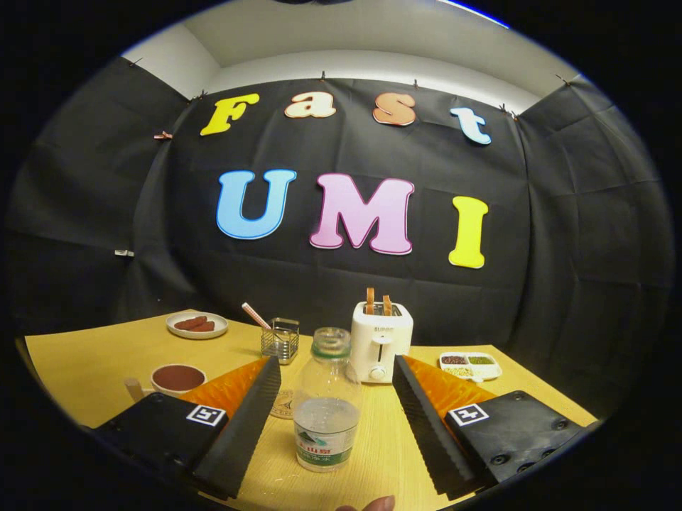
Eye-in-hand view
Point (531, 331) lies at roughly 666 mm from the camera.
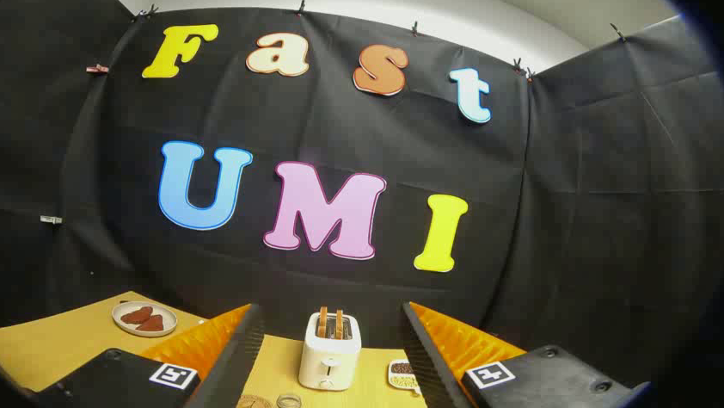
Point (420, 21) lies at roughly 1020 mm from the camera.
